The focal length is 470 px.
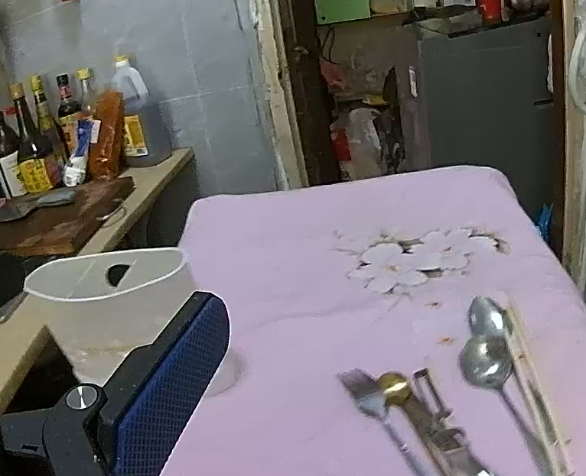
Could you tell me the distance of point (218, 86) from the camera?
103.4cm

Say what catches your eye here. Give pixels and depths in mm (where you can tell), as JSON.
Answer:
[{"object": "fork", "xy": [389, 432], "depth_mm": 340}, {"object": "holder", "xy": [113, 296]}, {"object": "gold-headed spoon", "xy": [396, 386], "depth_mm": 367}]

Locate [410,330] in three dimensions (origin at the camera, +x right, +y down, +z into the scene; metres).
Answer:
(0.108, 0.090, 0.434)

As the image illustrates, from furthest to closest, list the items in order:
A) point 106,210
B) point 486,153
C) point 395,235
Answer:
point 486,153 → point 106,210 → point 395,235

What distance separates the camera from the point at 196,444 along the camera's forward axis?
1.223ft

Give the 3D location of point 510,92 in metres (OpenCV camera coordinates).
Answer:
(0.660, -0.445, 1.279)

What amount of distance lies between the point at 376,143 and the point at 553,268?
157.4 cm

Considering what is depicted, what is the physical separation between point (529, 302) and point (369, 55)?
1970mm

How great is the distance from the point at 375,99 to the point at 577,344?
193.0cm

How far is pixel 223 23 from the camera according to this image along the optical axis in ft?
3.152

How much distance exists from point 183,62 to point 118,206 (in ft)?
1.253

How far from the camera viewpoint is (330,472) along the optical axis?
0.316 metres

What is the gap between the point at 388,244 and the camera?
23.03 inches

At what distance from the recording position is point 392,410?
35.8 centimetres

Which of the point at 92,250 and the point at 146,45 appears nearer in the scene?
the point at 92,250

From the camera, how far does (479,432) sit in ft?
1.034

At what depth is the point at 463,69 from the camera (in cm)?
126.0

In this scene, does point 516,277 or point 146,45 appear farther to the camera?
point 146,45
